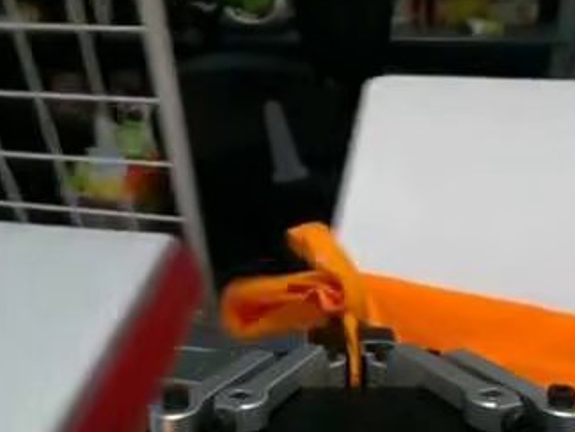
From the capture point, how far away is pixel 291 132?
1194 millimetres

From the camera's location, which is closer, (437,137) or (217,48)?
(437,137)

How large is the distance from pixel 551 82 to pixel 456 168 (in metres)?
0.211

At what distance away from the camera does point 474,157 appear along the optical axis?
49.4 cm

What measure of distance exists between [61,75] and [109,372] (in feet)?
6.573

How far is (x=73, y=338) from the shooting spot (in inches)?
14.82

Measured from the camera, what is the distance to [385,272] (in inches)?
15.16

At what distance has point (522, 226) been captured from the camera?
1.348ft

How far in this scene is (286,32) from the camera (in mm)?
1750

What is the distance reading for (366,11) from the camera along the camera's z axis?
1247mm

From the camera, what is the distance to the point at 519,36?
5.442 feet

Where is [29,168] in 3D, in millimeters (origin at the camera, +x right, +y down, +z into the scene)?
(-745, -140, 1725)

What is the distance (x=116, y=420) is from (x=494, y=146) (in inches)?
14.56

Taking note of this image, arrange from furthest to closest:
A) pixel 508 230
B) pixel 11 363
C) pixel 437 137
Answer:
1. pixel 437 137
2. pixel 508 230
3. pixel 11 363

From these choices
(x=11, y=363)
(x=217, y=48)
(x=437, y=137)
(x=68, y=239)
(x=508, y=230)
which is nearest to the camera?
(x=11, y=363)

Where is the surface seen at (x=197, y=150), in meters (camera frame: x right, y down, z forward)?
(-0.186, -0.139, 1.237)

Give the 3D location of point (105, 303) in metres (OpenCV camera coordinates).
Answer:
(-0.122, 0.058, 0.402)

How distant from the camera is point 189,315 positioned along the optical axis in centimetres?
44.6

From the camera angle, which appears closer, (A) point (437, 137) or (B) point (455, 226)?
(B) point (455, 226)

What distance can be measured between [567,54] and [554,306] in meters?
1.581

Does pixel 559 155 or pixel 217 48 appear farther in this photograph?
pixel 217 48

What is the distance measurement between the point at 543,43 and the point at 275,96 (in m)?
0.948

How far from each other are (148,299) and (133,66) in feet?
5.883
